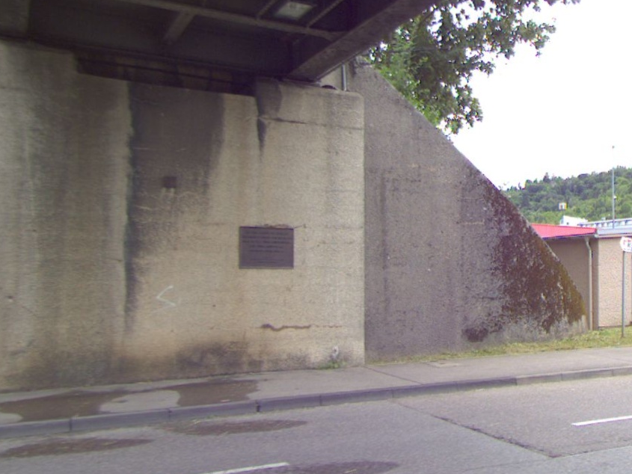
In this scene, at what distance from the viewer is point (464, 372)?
10327mm

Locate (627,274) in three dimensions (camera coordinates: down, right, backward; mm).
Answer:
(1075, 9358, -20944)

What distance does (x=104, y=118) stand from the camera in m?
11.0

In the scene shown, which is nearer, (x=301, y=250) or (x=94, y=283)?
(x=94, y=283)

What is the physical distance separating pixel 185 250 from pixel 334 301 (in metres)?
2.42

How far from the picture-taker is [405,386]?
9772mm

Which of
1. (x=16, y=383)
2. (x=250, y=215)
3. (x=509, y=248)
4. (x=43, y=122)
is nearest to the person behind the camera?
(x=16, y=383)

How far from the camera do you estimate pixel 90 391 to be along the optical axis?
30.7 ft

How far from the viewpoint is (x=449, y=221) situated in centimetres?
1388

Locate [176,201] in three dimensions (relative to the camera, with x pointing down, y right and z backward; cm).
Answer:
(-48, -192, -1132)

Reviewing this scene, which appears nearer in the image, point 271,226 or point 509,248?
point 271,226

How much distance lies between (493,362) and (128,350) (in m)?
5.22

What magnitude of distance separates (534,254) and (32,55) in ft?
31.1

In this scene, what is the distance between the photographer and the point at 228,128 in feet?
38.1

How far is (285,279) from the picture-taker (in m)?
11.8

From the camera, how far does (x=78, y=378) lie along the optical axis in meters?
10.4

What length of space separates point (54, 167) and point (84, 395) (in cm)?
295

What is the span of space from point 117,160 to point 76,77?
113 cm

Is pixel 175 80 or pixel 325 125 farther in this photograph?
pixel 325 125

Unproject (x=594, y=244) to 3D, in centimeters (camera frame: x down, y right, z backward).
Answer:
(18, 810, -2047)

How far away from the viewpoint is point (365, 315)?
12894 millimetres

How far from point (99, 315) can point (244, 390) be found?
8.68 feet

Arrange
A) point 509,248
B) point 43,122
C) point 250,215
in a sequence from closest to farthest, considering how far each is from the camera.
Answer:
point 43,122, point 250,215, point 509,248
